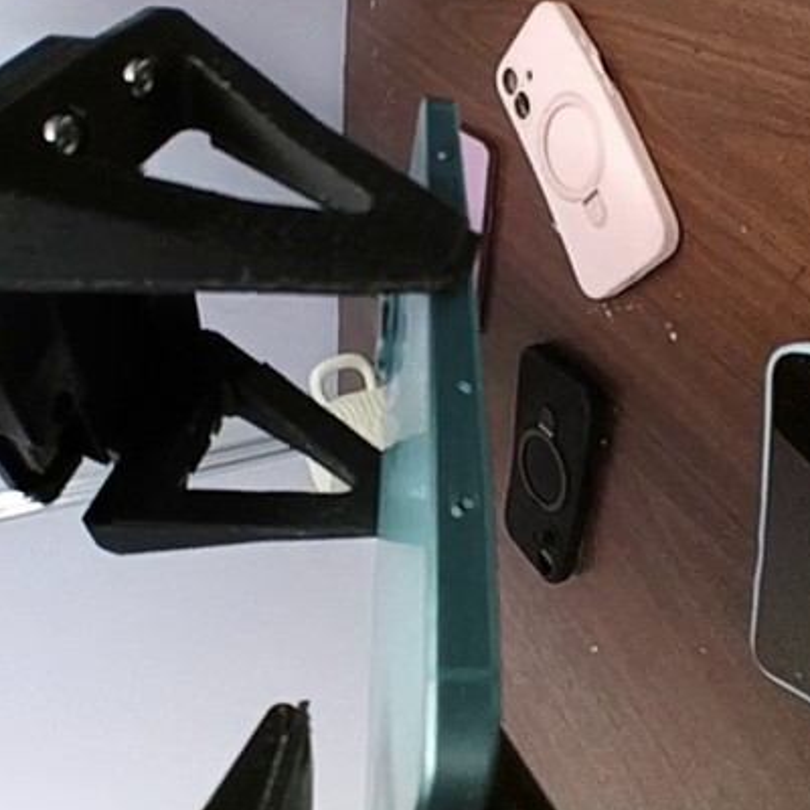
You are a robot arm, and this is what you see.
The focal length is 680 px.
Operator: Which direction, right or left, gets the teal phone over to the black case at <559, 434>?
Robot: right
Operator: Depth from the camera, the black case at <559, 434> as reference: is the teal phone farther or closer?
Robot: closer
